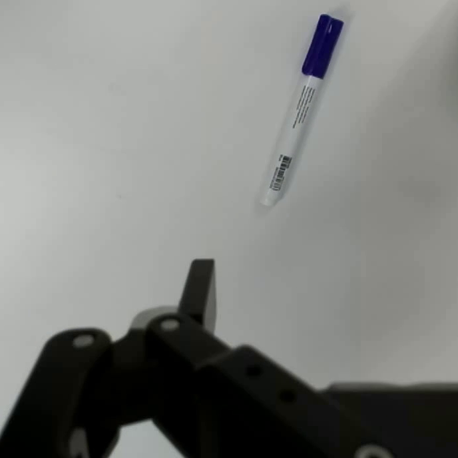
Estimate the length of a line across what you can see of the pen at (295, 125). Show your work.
True size ≈ 13.2 cm
Edges: (269, 205), (332, 17)
Apparent size = √((332 - 269)² + (205 - 17)²) = 198 px
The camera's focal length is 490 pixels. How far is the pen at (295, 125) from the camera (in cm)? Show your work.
Depth = focal length · true size / apparent size = 490 · 13.2 / 198 = 32.7 cm
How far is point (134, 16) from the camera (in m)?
0.323
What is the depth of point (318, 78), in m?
0.321
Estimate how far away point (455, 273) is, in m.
0.380
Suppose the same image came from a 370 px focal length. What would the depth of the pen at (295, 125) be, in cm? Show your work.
Depth = focal length · true size / apparent size = 370 · 13.2 / 198 = 24.7 cm
